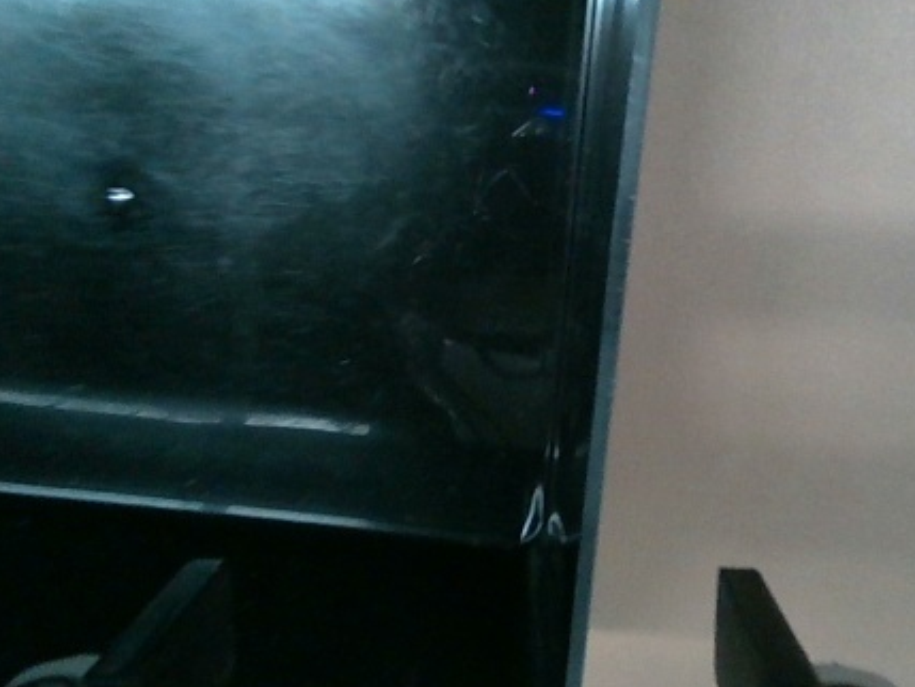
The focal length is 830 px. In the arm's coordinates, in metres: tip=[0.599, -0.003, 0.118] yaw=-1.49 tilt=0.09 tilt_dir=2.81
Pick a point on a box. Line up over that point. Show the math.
Box: at (235, 199)
Spot straight below the gripper: (514, 387)
Error right in the picture ≈ -0.091 m
Error up in the picture ≈ 0.066 m
Picture right, in the arm's axes = (cos(yaw), sin(yaw)) = (cos(-1.49), sin(-1.49)) = (0.081, -0.997)
Picture up, in the arm's axes = (-sin(yaw), cos(yaw)) = (0.997, 0.081)
Move = error right × picture right + error up × picture up = -0.091 × (0.081, -0.997) + 0.066 × (0.997, 0.081) = (0.058, 0.096) m
Goal = tip + move = (0.599, -0.003) + (0.058, 0.096) = (0.657, 0.093) m
Distance to move = √(0.058² + 0.096²) = 0.112 m
Lined up already (within 0.02 m)? 0.112 ≥ 0.02, so no
